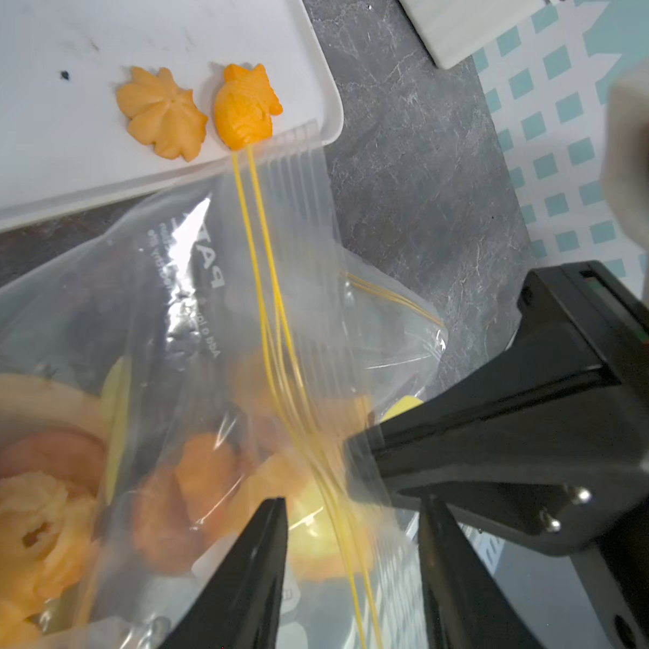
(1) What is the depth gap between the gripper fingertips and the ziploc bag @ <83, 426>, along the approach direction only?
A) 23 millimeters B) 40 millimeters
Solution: B) 40 millimeters
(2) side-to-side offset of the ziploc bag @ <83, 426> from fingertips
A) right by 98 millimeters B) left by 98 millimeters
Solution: B) left by 98 millimeters
